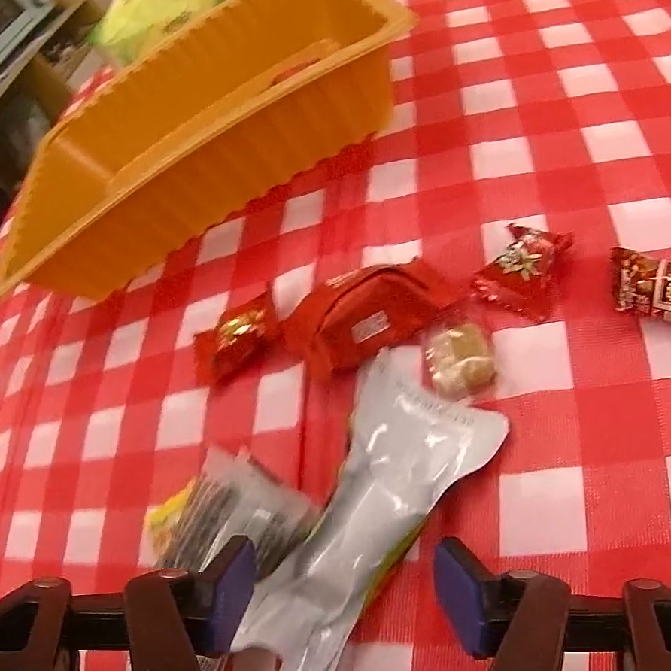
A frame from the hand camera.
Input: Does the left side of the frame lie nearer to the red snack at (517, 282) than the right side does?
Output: no
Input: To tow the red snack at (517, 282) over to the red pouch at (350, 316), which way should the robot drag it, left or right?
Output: left
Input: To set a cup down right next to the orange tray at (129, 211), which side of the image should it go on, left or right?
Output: left
